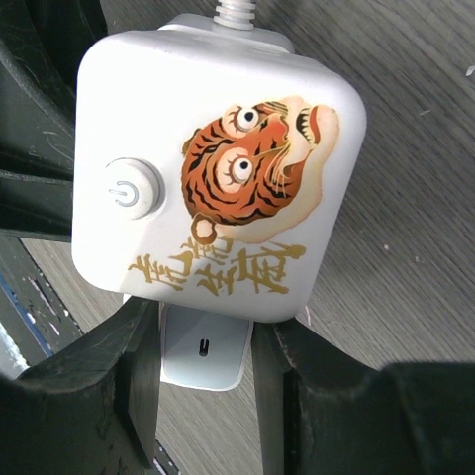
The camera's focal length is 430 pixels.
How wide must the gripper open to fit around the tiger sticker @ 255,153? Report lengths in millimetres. About 28 mm.
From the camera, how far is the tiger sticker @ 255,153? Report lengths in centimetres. About 8.2 cm.
